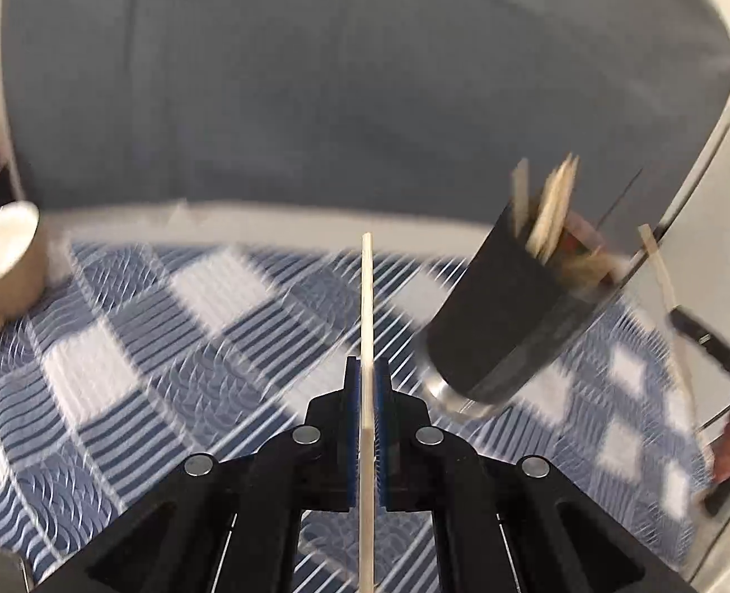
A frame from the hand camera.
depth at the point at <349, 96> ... 302 mm
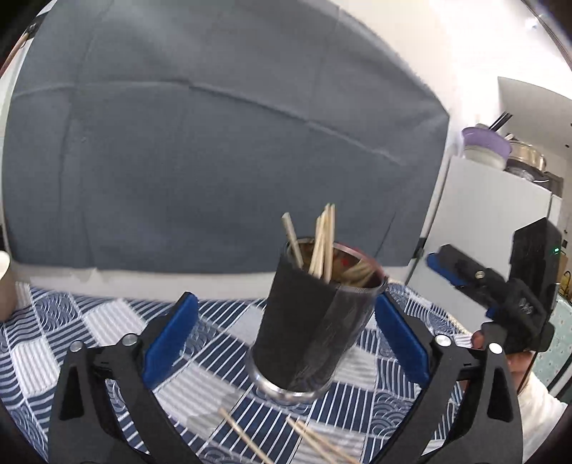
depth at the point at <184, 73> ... 232 mm
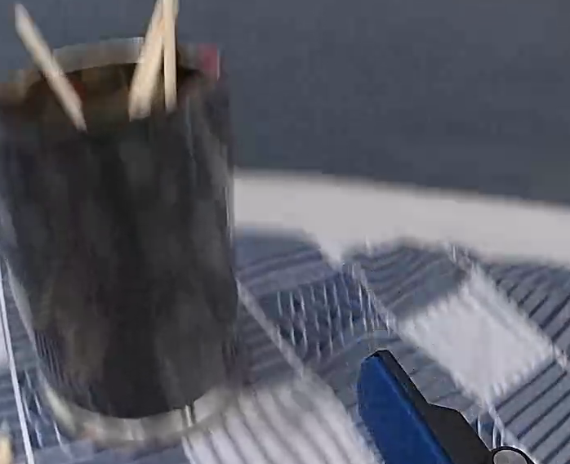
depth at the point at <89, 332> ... 187 mm
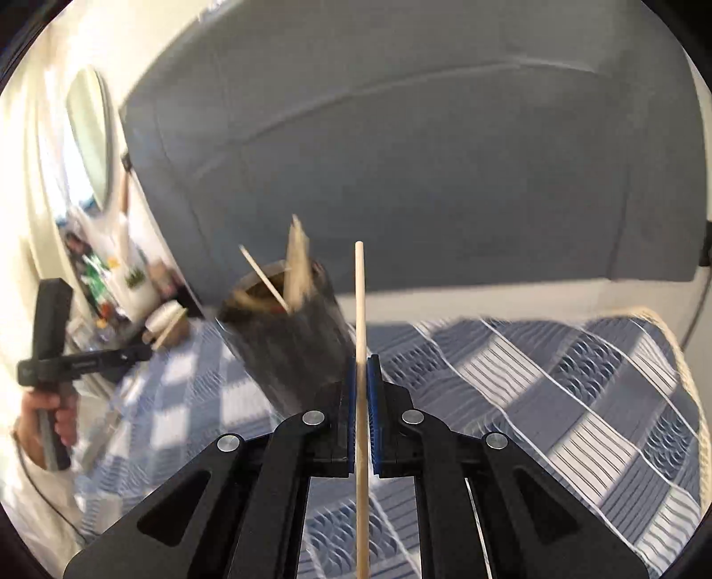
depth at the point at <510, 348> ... 281 mm
